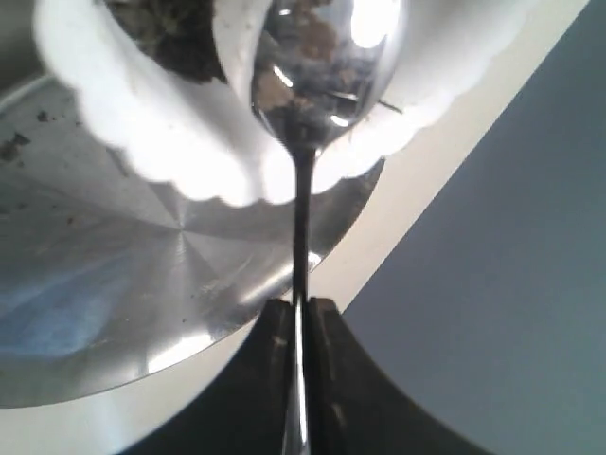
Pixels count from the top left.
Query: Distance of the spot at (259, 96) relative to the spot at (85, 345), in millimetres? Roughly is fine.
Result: about 230 millimetres
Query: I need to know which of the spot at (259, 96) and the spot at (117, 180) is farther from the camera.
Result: the spot at (117, 180)
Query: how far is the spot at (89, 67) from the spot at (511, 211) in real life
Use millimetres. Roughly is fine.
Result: about 414 millimetres
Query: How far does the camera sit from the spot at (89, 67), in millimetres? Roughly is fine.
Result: about 70 millimetres
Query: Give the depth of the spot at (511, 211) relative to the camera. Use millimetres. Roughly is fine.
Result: about 421 millimetres
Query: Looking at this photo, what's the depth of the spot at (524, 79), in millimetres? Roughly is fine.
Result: about 372 millimetres
